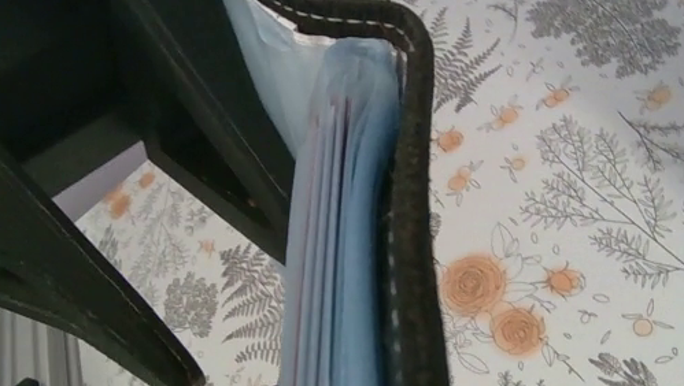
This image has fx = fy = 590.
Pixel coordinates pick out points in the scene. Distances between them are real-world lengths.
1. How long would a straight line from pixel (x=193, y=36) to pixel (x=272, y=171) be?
3.1 centimetres
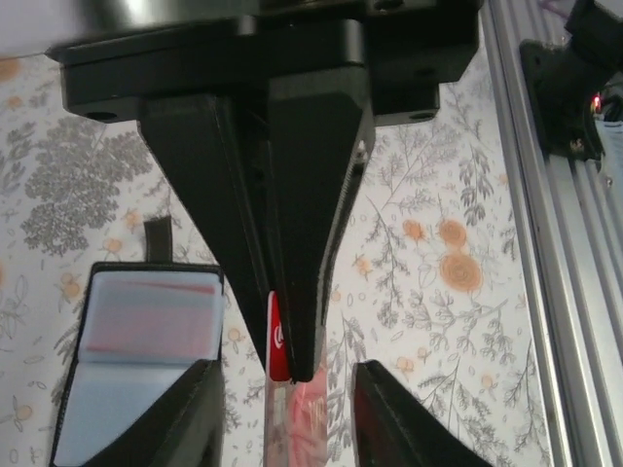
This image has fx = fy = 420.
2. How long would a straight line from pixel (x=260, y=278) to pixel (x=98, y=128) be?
36.4 centimetres
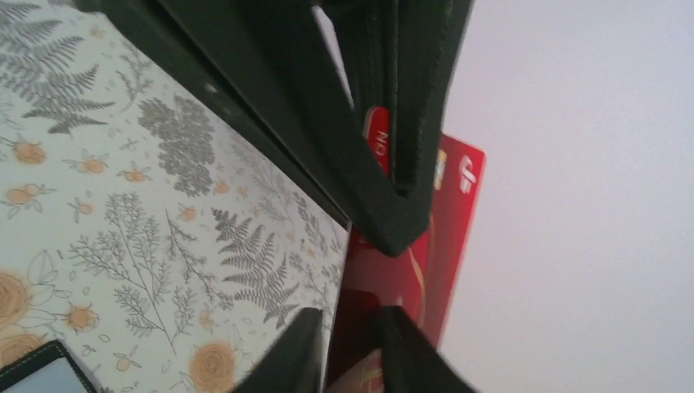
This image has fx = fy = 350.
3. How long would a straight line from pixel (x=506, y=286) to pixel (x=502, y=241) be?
5.9 centimetres
